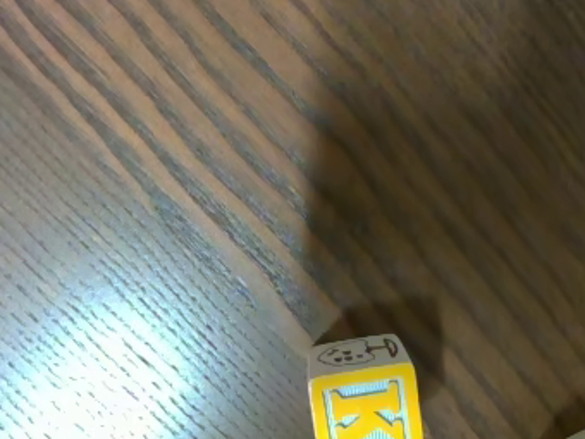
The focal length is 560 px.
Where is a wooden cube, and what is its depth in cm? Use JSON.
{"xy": [363, 388], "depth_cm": 15.4}
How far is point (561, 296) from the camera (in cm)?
18.4
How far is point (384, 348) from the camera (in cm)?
16.7
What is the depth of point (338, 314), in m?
0.180
